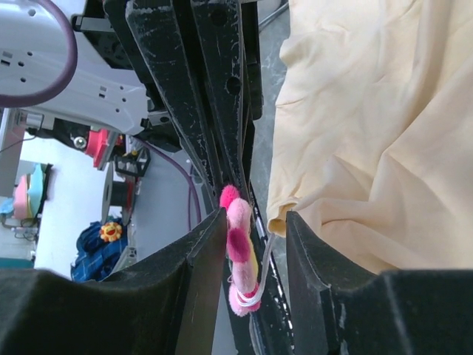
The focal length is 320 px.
The distance from the fingertips to the cloth at column 423, row 168 is 186 mm.
